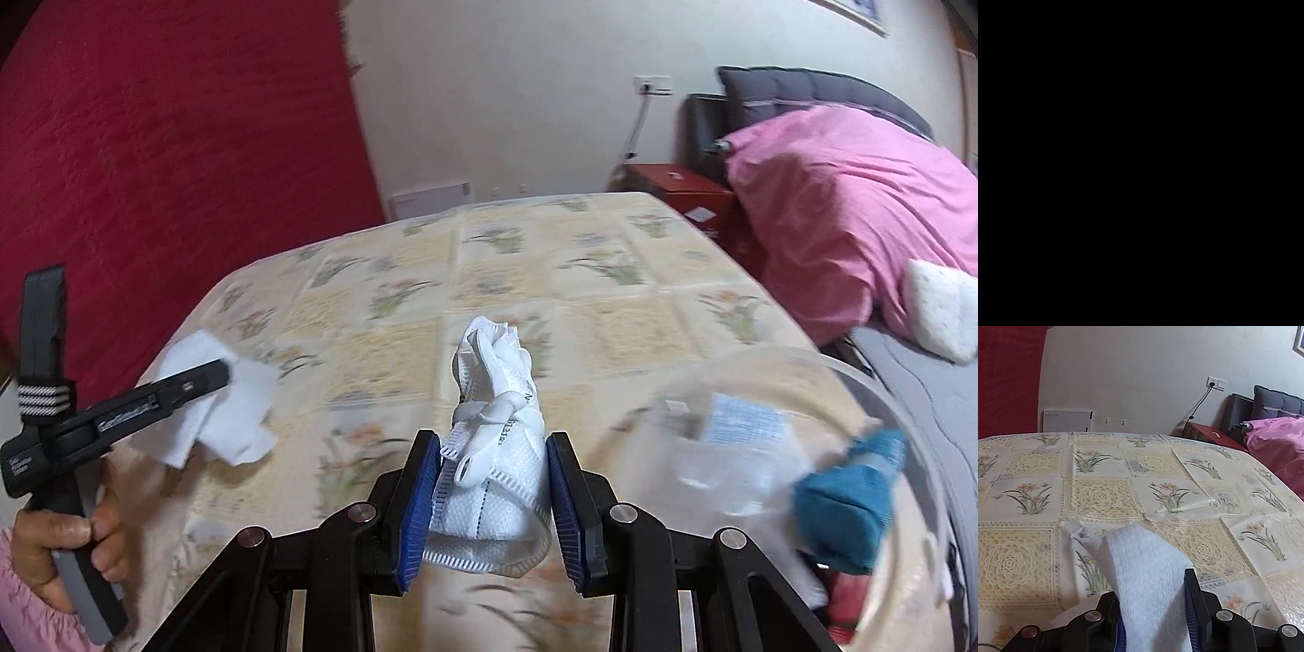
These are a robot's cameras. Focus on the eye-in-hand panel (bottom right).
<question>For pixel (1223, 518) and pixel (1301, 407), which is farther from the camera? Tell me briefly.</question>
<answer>Pixel (1301, 407).</answer>
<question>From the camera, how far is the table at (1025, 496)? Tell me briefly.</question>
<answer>I'd estimate 253 mm.</answer>
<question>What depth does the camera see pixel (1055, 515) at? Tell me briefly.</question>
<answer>It's roughly 235 mm from the lens.</answer>
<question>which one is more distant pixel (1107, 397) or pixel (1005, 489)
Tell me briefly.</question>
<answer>Looks like pixel (1107, 397).</answer>
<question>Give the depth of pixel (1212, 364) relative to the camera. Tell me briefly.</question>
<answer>That's 1487 mm.</answer>
